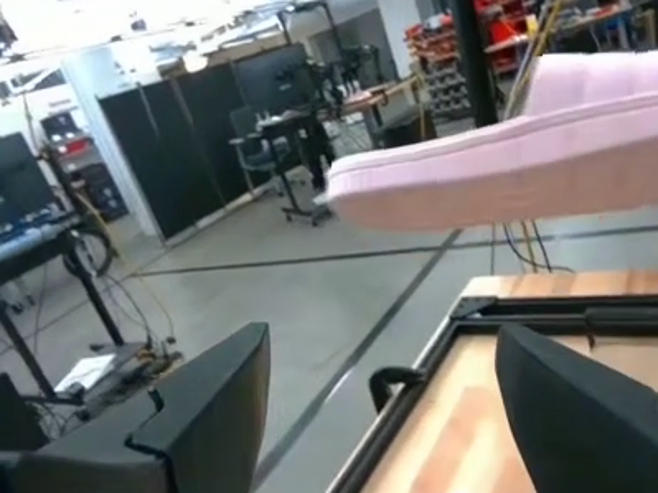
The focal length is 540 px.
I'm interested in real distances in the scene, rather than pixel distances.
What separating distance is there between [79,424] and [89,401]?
0.14m

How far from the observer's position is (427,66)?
15.434 ft

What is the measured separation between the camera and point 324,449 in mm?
2015

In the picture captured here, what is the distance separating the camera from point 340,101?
447.9 cm

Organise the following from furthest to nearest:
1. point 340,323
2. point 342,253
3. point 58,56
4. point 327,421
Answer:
point 58,56
point 342,253
point 340,323
point 327,421

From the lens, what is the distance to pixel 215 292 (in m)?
3.99

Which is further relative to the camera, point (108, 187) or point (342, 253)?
point (108, 187)

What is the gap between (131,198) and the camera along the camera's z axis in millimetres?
5306

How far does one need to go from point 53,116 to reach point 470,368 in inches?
204.91

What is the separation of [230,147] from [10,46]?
2.10 metres

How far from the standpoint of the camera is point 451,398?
0.68 metres

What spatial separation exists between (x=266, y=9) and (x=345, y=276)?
9.910 feet

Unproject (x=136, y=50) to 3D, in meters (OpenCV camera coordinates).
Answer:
(-1.833, -1.864, 5.093)

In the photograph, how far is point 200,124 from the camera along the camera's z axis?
5.38 meters

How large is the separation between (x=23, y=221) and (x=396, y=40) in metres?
3.63

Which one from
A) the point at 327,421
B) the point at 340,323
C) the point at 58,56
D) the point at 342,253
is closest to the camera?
the point at 327,421

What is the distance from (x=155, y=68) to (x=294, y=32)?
138.9 centimetres

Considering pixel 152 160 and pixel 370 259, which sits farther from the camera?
pixel 152 160

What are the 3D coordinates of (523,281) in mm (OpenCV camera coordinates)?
(322, 58, 879)

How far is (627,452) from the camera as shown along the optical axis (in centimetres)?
6.5

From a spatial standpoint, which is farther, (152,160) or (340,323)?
(152,160)

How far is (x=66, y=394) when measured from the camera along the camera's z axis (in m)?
2.88

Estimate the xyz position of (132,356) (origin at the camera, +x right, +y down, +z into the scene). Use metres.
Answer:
(-1.146, 0.646, 3.117)
